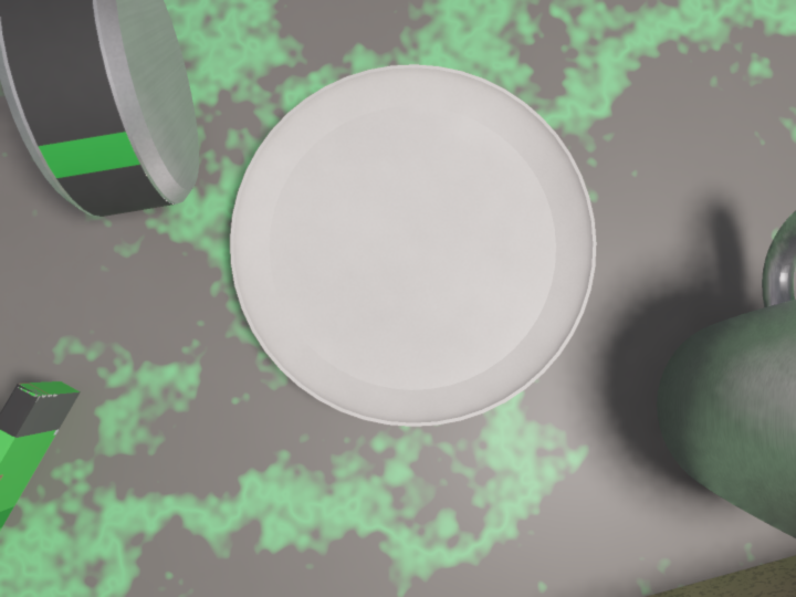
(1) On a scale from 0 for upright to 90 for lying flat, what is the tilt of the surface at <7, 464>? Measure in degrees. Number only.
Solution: 0
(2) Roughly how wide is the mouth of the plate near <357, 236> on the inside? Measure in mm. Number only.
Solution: 133
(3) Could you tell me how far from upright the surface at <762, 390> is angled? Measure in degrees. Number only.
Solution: 1
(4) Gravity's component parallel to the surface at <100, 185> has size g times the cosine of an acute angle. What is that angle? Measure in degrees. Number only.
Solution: 22
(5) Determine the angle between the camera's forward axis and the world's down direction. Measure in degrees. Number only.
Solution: 5
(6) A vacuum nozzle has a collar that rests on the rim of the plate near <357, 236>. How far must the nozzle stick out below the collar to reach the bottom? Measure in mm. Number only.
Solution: 9
